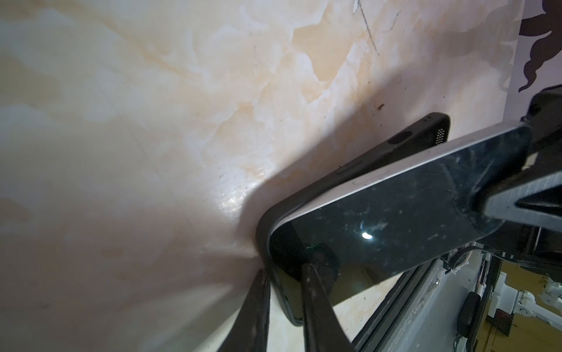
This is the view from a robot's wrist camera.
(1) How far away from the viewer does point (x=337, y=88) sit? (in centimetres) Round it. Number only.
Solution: 11
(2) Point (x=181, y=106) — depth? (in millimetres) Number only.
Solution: 65
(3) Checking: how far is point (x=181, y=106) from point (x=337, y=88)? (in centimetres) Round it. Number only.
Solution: 8
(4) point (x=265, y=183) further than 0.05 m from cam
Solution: yes
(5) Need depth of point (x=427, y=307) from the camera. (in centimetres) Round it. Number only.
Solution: 29
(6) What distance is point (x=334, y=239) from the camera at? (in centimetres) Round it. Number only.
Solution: 9
